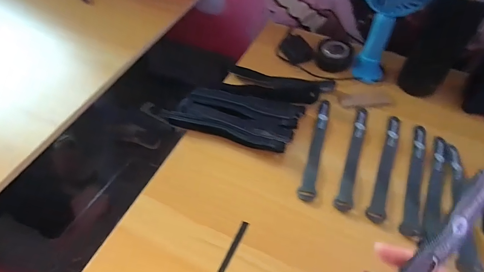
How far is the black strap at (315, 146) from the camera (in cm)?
47.6
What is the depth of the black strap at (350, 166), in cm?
46.2
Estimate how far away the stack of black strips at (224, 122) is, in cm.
49.9
